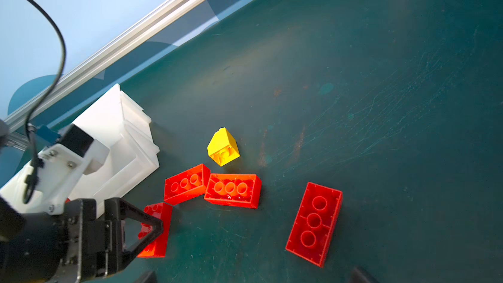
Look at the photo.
Would it be false to say the red lego at 315,222 is to the left of the yellow sloped lego at 223,149 from the camera's view?
yes
If a scanner bar swept this photo starting at its right side, which would it pass over sooner, the yellow sloped lego at 223,149 or the red lego at 315,222?
the red lego
